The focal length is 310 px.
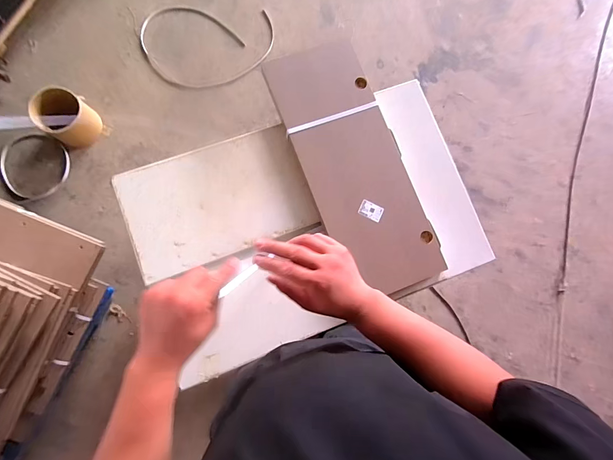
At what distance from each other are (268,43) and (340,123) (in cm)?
119.0

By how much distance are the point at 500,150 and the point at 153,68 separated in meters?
1.94

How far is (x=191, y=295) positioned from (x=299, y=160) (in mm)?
533

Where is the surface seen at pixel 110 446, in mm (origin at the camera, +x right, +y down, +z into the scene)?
(-221, 244, 349)

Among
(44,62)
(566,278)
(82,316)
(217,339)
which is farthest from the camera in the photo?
(566,278)

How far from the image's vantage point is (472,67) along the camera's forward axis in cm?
181.2

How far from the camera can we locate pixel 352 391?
0.31 meters

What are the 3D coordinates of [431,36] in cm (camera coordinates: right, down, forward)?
(72.7, -112.6, 180.9)

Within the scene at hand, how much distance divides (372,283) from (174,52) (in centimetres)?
162.5

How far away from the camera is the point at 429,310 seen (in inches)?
63.11

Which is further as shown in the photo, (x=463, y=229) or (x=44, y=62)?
(x=44, y=62)

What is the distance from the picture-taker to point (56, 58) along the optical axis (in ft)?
5.15

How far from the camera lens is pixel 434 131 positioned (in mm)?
903

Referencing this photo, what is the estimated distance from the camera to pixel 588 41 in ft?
6.39

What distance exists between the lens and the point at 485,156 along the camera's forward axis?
1.73 m

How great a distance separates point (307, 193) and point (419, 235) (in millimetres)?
320

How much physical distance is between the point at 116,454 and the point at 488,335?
1724 mm

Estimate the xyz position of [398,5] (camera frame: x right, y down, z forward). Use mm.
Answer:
(543, -1321, 1828)

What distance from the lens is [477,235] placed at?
2.907 feet

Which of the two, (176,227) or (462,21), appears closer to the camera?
(176,227)

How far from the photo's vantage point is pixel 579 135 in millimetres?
1900

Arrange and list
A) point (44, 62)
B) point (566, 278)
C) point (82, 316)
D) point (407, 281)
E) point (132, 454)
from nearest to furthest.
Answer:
point (132, 454), point (407, 281), point (82, 316), point (44, 62), point (566, 278)

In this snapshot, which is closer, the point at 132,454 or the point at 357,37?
the point at 132,454
